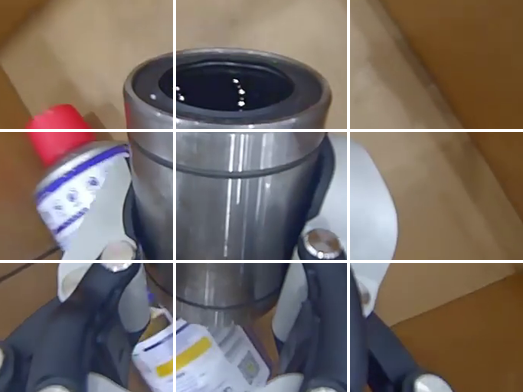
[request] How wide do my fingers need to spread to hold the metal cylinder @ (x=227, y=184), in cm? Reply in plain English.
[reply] Something like 5.1 centimetres.
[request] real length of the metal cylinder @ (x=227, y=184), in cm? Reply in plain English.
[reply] It comes to about 8.0 centimetres.
